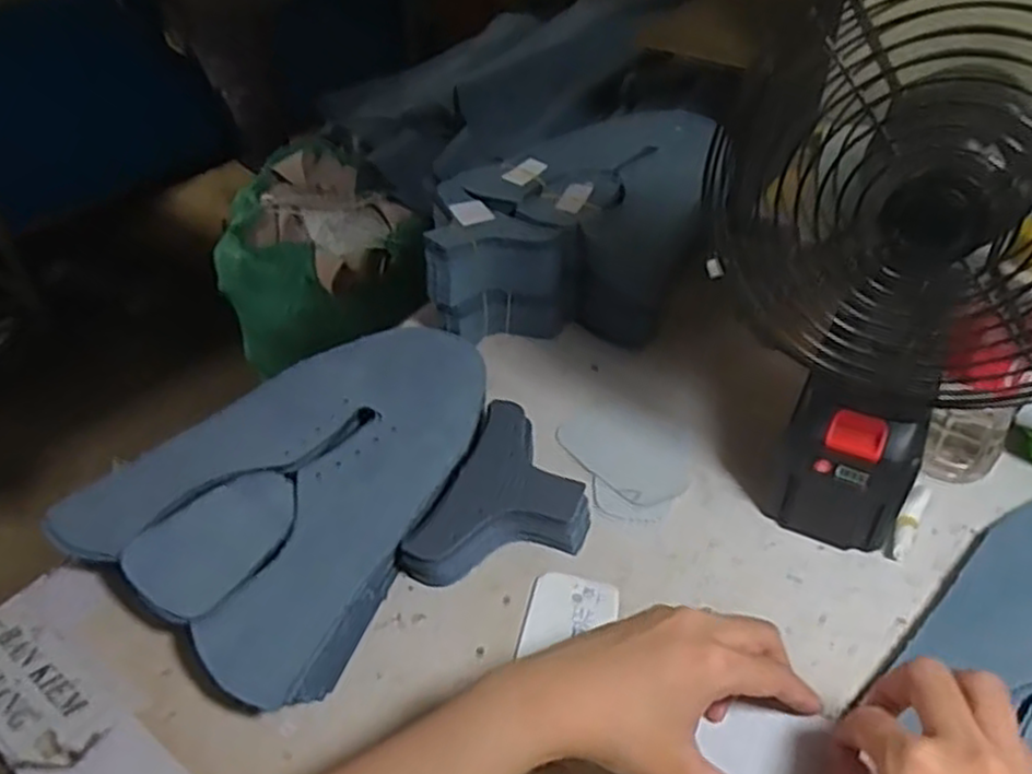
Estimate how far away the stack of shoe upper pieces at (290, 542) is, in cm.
52.7
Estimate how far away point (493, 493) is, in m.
0.50
